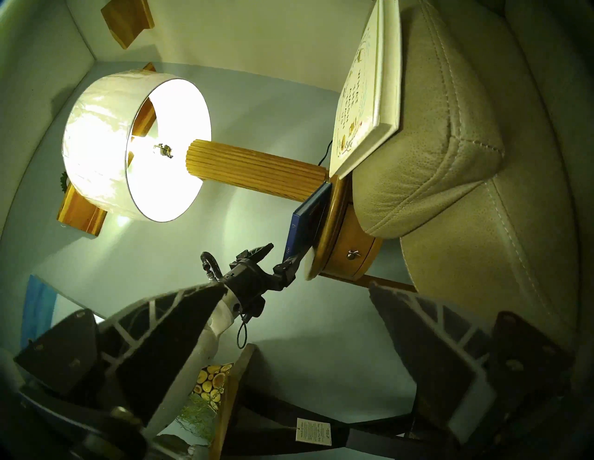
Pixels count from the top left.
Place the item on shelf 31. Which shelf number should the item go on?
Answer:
The item should go on shelf 31.
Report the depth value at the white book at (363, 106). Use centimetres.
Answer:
17.6
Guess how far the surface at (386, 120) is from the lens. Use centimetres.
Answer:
14.9
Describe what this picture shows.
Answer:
A sideways view of a living room shows a lit lamp on a small wooden side table next to a beige sofa, with a robot arm reaching toward a dark flat object on the table.
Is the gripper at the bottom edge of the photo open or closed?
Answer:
It is open.
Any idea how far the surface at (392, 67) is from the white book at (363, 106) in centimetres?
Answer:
3.7
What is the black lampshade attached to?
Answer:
The lampshade is white, not black.
